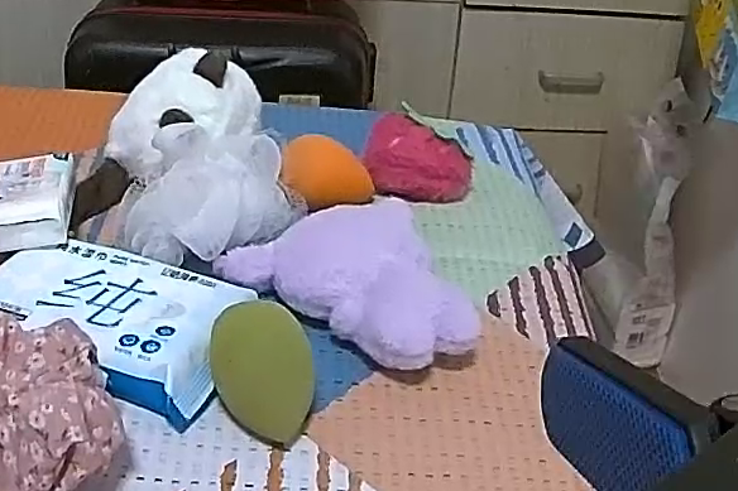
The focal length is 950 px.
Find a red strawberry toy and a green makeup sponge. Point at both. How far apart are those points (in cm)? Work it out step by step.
Red strawberry toy: pixel (416, 157), depth ~ 49.5 cm
Green makeup sponge: pixel (260, 371), depth ~ 34.5 cm
Gap across the image ~ 11.6 cm
Depth gap = 49.5 - 34.5 = 15.0 cm
Total distance = sqrt(gap across the image**2 + depth gap**2) = sqrt(11.6**2 + 15.0**2) = 19.0 cm
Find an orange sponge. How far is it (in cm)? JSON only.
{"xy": [329, 173], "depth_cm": 47.8}
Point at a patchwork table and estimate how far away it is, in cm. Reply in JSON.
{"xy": [440, 447], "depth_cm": 34.4}
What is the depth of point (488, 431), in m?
0.353
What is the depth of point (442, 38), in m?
1.270
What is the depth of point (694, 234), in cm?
121.8
